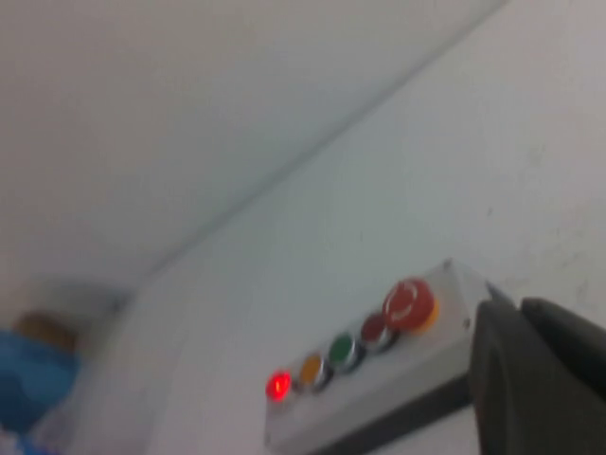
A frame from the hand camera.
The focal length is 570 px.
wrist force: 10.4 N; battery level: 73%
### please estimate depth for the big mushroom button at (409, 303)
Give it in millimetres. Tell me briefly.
I'd say 374 mm.

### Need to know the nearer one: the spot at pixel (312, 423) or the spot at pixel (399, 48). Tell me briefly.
The spot at pixel (312, 423) is in front.

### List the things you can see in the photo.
A pale control box with a row of round buttons, large white surfaces, a dark object at the right edge, and something blue at the left edge.

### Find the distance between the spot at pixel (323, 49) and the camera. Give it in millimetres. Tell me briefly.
Around 743 mm.

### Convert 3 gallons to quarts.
3 gallons is 12 quarts.

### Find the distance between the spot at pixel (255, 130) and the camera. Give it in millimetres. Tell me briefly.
Roughly 834 mm.

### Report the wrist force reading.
10.4 N

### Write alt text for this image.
A tilted, blurry view of a control box with several coloured round buttons, one glowing red, against a white surface.

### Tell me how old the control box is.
Can't tell from a photo.

